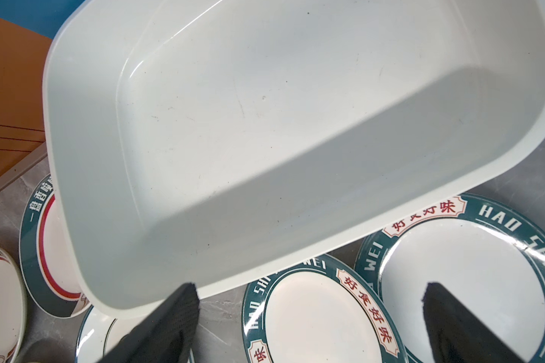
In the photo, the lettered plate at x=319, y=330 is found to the right of the gripper.
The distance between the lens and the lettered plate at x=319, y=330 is 26.4 cm.
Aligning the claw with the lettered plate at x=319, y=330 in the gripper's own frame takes 1.2 cm right and 18.7 cm down.
